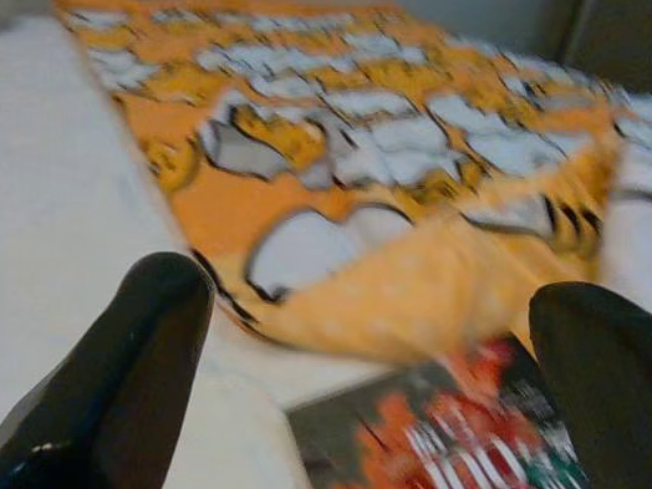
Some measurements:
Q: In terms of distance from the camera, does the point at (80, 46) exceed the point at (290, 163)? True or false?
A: true
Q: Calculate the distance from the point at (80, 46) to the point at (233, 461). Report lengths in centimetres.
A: I'd say 73.7 cm.
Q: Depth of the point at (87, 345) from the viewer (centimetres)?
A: That's 7.0 cm.
